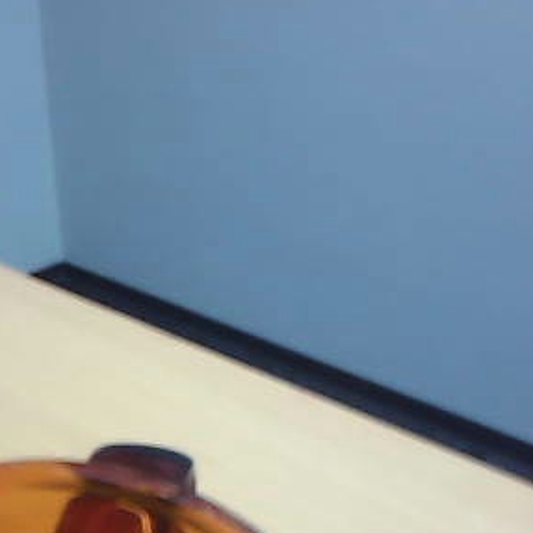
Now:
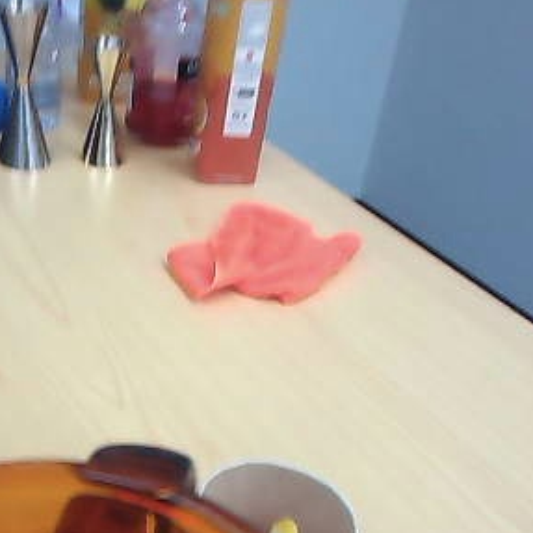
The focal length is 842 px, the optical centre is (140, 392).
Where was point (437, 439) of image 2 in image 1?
[37, 419]
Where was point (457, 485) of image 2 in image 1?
[52, 449]
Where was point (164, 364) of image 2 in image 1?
out of view
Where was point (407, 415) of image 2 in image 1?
[14, 408]
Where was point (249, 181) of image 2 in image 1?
out of view
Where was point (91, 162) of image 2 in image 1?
out of view
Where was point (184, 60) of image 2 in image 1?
out of view
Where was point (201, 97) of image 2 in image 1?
out of view
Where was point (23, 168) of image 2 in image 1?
out of view
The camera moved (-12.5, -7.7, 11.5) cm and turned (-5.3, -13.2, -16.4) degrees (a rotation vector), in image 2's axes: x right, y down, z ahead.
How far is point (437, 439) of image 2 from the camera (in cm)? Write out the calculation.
Same point in image 1: (37, 419)
Lens distortion: small
Without the rotation = (37, 419) rotated by (5.3, 13.2, 16.4) degrees = (237, 339)
Disparity in x = 237 - 437 = -200 px
Pixels from centre = 237 - 140 = 97 px
Depth = (focal length * move right - pixels from centre * move ahead) / disparity = (842 * (-12.5) - 97 * 11.5) / (-200) = (-10525 - 1115.5) / (-200) = -11640.5 / (-200) = 58.2 cm
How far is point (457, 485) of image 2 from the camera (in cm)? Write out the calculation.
Same point in image 1: (52, 449)
Lens distortion: small
Without the rotation = (52, 449) rotated by (5.3, 13.2, 16.4) degrees = (243, 372)
Disparity in x = 243 - 457 = -214 px
Pixels from centre = 243 - 140 = 103 px
Depth = (focal length * move right - pixels from centre * move ahead) / disparity = (842 * (-12.5) - 103 * 11.5) / (-214) = (-10525 - 1184.5) / (-214) = -11709.5 / (-214) = 54.7 cm
